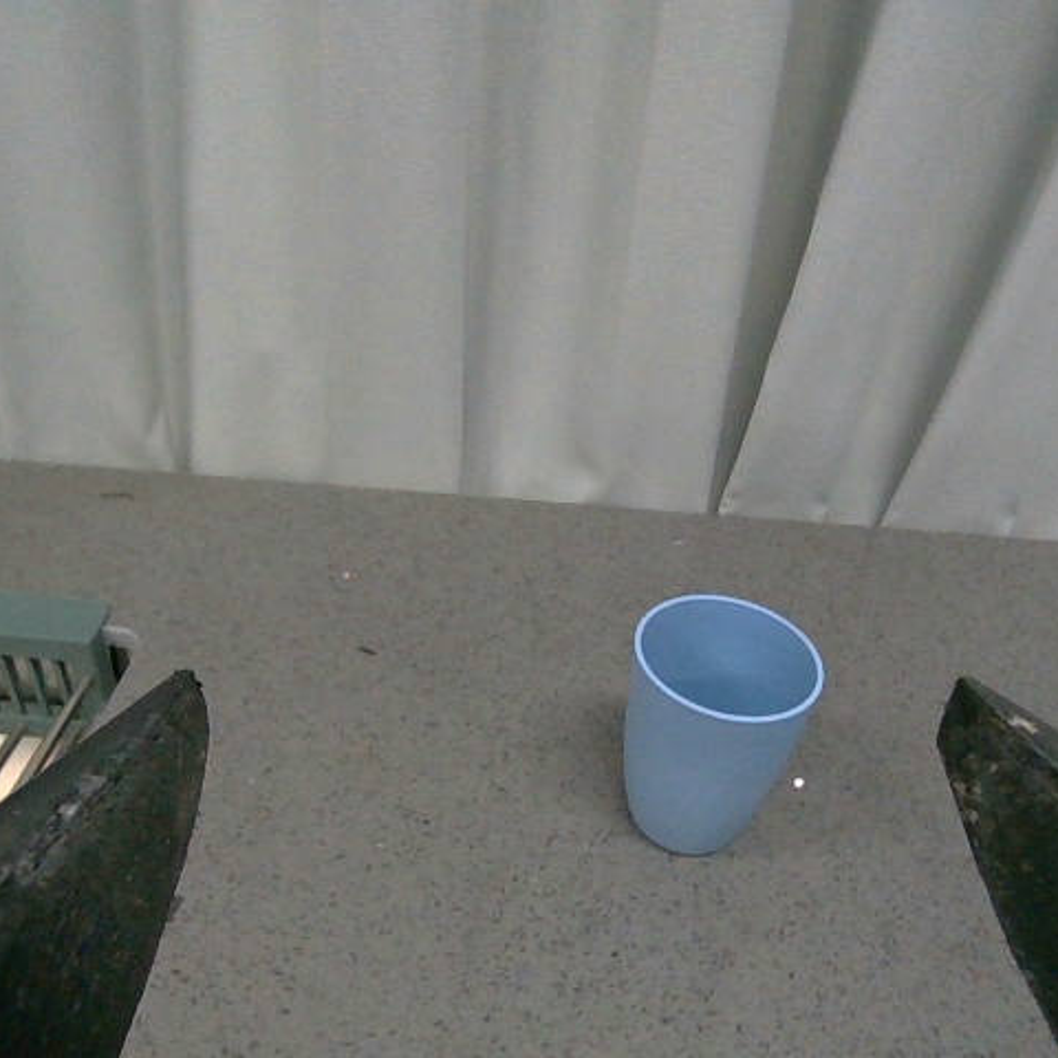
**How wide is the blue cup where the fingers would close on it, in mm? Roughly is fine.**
71 mm.

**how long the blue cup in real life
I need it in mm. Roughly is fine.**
118 mm.

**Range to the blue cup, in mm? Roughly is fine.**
416 mm.

